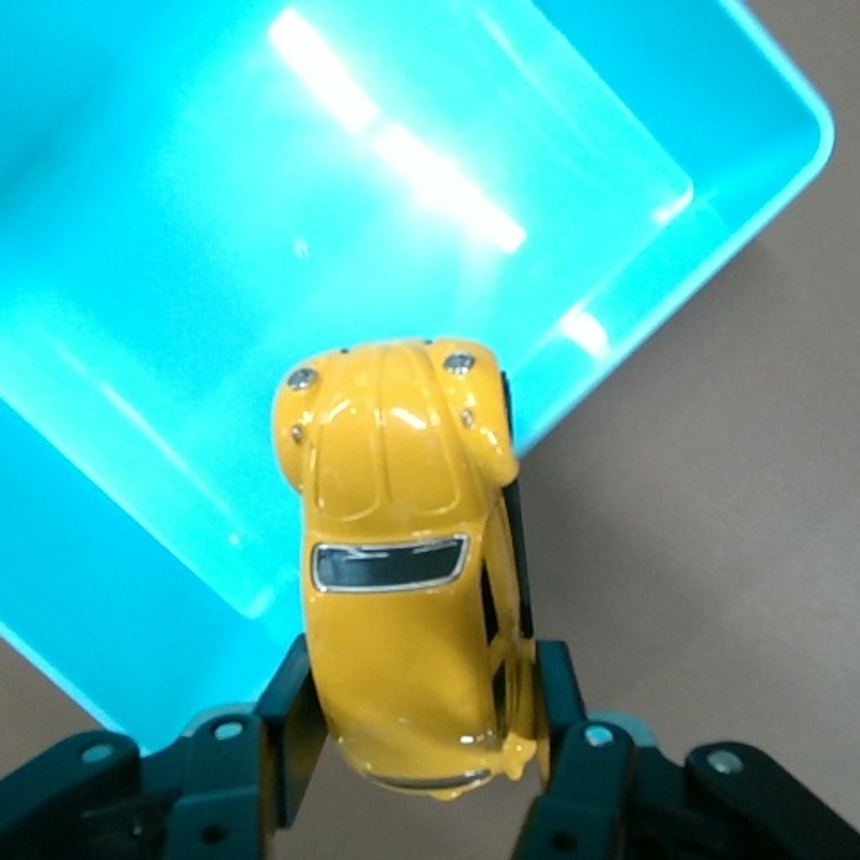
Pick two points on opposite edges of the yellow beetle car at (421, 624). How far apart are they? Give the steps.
True size ≈ 9.4 cm
Edges: (379, 344), (447, 798)
Size in pixels = √((447 − 379)² + (798 − 344)²) = 459 px
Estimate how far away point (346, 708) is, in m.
0.133
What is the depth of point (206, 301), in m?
0.322
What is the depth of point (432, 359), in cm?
13.5
